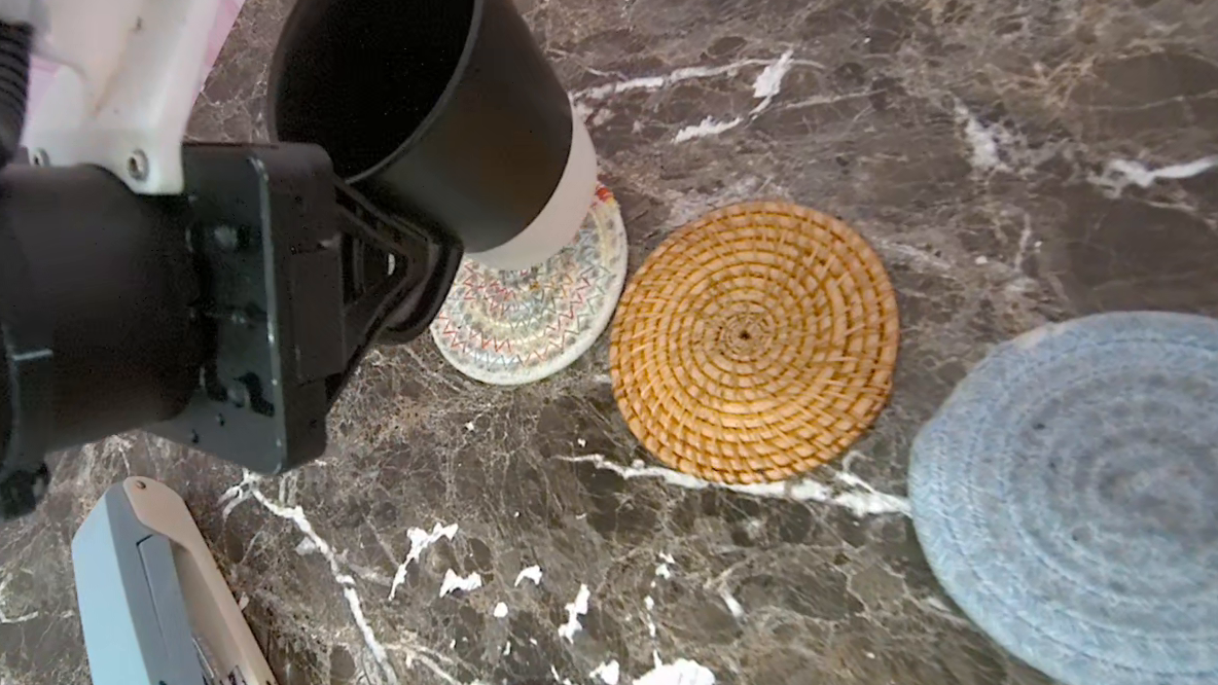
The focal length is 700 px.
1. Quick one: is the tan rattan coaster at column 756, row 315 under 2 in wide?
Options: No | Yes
No
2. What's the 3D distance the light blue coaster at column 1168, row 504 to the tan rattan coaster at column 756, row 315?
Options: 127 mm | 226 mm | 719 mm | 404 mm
127 mm
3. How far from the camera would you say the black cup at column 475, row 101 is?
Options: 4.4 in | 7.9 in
7.9 in
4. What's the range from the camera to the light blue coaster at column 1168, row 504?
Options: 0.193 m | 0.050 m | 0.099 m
0.193 m
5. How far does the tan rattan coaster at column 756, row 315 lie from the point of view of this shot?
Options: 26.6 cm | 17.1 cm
26.6 cm
